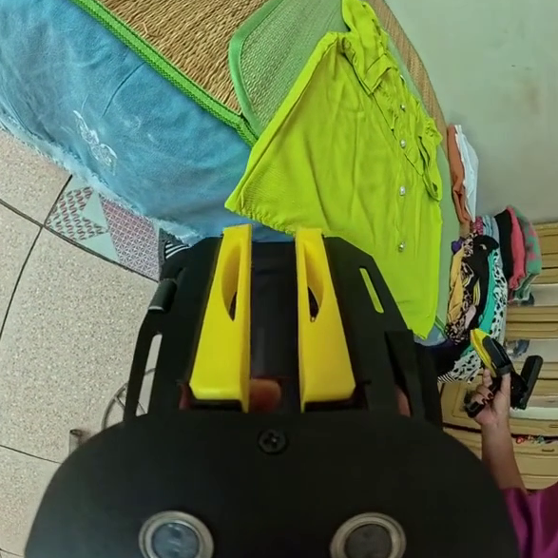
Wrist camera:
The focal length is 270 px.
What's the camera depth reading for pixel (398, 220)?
Maybe 51.0 cm.
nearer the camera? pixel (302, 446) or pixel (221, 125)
Looks like pixel (302, 446).
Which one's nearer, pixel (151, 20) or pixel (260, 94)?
Pixel (151, 20) is closest.
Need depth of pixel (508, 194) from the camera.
Estimated at 140.4 cm.
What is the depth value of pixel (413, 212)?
Estimated at 57.4 cm.
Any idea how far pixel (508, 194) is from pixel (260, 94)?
Roughly 204.3 cm in a straight line.
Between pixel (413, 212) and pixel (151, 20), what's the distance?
My estimate is 61.7 cm.
